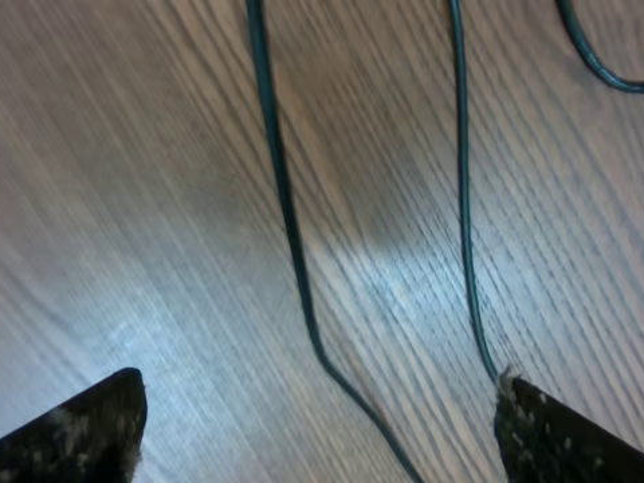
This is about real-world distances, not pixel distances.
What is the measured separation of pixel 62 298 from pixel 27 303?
0.067 ft

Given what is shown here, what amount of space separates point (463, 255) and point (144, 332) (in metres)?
0.171

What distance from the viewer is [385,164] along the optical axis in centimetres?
20.9

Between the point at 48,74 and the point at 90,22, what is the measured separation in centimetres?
3.3

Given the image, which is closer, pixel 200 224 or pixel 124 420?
pixel 124 420

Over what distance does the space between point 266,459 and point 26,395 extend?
141 mm

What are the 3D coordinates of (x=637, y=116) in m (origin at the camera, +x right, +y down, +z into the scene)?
(0.146, -0.058, 0.197)

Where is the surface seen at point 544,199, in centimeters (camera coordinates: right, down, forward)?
(10.7, -2.0, 20.8)

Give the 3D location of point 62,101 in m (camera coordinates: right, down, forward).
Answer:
(-0.126, -0.068, 0.212)

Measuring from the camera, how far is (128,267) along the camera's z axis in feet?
0.744

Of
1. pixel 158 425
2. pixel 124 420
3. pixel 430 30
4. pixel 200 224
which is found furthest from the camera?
pixel 158 425

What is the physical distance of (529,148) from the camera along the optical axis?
203mm

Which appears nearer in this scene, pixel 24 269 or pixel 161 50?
pixel 161 50

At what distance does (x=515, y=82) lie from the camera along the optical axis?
19.8 cm

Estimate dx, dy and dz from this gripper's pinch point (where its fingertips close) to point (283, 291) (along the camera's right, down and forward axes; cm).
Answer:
(-2.0, -0.8, 12.9)

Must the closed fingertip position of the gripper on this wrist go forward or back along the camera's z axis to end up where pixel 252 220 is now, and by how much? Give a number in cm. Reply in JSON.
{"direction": "forward", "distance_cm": 12.3}

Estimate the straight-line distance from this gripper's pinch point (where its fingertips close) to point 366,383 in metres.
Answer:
0.145

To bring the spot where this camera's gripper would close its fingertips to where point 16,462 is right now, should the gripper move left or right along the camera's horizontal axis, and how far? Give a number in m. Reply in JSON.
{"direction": "left", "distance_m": 0.042}

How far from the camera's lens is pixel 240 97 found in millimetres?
206

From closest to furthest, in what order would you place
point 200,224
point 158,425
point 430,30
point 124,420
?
point 124,420 < point 430,30 < point 200,224 < point 158,425

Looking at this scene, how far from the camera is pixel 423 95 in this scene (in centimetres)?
20.1

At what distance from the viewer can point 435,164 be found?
0.207 m

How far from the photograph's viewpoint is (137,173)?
0.217 metres

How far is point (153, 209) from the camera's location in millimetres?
220

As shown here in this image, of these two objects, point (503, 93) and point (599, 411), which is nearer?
point (503, 93)

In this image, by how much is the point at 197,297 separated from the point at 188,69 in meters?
0.112

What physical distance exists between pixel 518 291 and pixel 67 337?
0.239 meters
